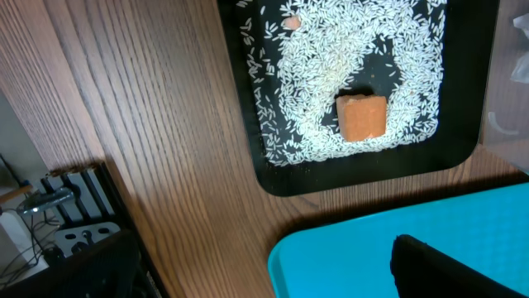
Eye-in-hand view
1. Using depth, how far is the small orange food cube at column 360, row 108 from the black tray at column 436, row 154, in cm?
10.5 cm
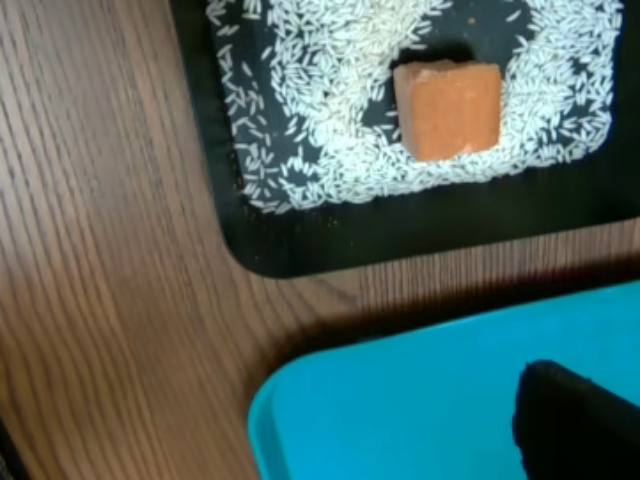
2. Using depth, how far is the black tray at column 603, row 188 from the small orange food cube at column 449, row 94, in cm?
10.2 cm
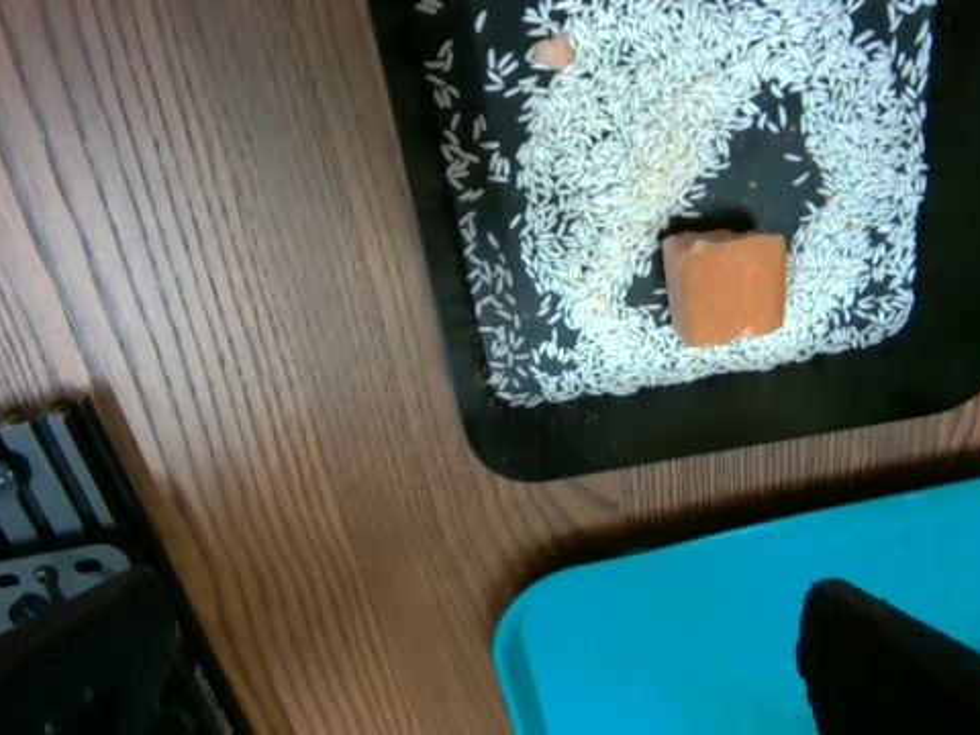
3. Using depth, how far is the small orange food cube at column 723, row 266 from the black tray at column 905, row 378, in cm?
10.3 cm
